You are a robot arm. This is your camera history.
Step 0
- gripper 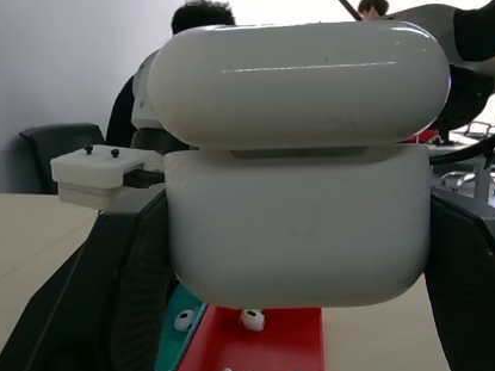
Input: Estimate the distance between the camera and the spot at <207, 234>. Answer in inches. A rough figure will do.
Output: Maybe 3 in.
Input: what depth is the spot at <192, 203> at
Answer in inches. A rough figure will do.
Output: Estimated at 3 in.
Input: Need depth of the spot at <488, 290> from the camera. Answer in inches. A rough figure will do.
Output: Approximately 3 in.
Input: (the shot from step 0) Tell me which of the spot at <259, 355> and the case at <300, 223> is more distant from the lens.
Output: The spot at <259, 355> is more distant.
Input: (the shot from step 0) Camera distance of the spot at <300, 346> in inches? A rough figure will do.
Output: Approximately 12 in.
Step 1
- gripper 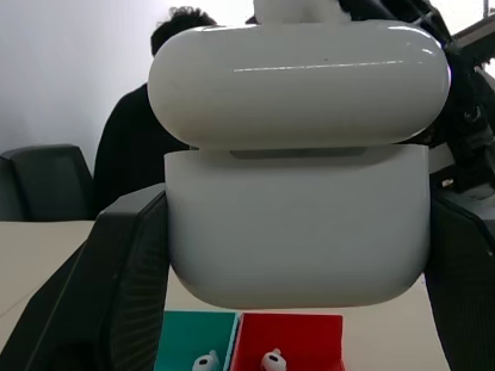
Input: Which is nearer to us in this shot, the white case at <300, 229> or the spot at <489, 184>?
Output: The white case at <300, 229> is closer to the camera.
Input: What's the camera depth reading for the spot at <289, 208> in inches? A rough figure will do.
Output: 3 in.
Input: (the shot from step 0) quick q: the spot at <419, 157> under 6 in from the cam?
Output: Yes
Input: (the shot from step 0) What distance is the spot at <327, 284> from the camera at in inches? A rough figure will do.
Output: Estimated at 3 in.
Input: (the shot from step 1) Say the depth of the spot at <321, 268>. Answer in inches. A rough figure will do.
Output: Somewhere near 3 in.
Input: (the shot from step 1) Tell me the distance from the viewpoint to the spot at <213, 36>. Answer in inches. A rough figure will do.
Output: Depth: 3 in.
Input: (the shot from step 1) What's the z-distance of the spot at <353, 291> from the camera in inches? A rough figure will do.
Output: It's roughly 3 in from the lens.
